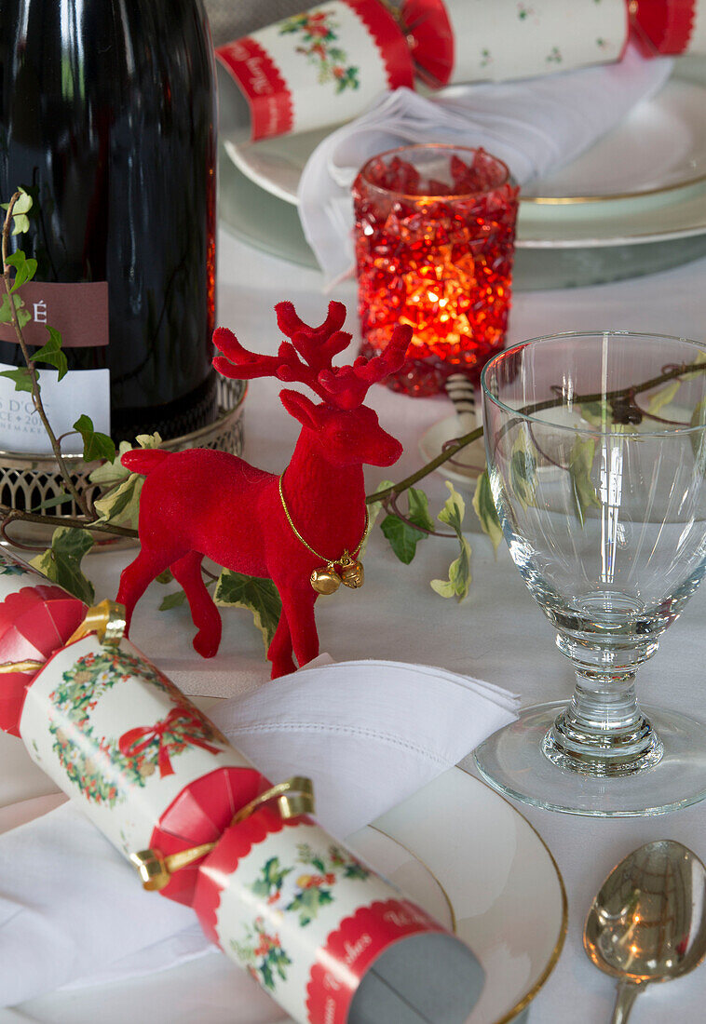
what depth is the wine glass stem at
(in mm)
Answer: That's 644 mm.
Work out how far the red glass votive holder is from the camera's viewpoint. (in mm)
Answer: 888 mm.
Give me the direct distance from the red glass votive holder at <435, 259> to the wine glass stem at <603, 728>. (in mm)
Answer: That's roughly 322 mm.
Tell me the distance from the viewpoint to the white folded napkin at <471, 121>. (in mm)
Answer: 1111 mm.
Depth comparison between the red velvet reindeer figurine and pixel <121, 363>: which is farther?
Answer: pixel <121, 363>
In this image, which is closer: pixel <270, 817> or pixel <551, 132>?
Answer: Pixel <270, 817> sits closer.
